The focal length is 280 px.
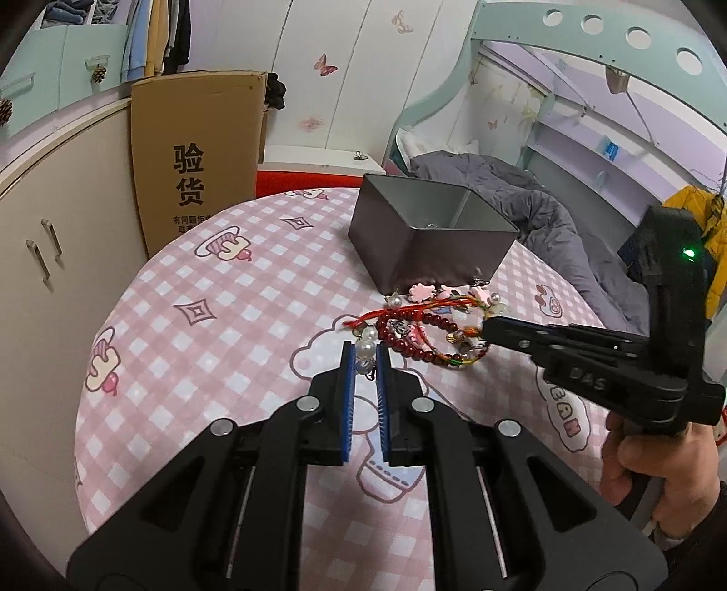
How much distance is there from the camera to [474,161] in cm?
140.5

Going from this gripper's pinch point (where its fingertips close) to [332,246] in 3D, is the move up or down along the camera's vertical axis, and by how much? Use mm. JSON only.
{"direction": "up", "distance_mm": 67}

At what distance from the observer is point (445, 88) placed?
1.358 meters

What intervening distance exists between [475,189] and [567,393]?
1.192 meters

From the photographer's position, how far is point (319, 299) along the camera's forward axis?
212 mm

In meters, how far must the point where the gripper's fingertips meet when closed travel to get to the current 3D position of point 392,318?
0.084

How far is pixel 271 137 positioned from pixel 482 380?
155.7 cm

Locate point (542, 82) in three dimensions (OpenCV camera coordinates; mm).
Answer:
(1308, -1464, 1365)

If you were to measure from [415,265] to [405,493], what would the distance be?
0.163 m

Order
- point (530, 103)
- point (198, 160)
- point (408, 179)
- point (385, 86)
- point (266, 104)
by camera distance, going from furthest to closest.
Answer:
point (530, 103) > point (385, 86) > point (266, 104) > point (198, 160) > point (408, 179)

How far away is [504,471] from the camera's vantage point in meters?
0.049

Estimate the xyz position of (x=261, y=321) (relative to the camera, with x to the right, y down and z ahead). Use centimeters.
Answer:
(-7.2, 2.8, 18.3)

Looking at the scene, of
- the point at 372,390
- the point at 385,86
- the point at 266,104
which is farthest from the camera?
the point at 385,86

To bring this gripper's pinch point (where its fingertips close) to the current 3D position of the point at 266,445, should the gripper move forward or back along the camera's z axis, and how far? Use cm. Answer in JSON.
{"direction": "back", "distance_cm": 7.2}

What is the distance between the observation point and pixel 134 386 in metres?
0.116

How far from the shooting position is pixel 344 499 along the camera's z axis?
4.37 inches

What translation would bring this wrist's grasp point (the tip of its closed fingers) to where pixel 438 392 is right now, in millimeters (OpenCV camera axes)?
(50, 41, 46)

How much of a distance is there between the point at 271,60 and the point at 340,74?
379 millimetres

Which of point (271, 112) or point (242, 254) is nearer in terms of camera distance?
point (242, 254)

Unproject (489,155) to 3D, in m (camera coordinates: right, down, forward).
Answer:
(0.913, -0.925, 1.781)

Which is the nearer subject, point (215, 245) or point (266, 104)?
point (215, 245)

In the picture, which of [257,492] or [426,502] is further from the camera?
[426,502]

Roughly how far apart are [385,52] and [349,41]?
8.46 inches

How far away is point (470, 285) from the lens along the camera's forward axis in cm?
27.7

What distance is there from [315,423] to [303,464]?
0.049 ft

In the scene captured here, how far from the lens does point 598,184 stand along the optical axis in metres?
1.261

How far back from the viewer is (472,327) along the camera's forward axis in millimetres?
227
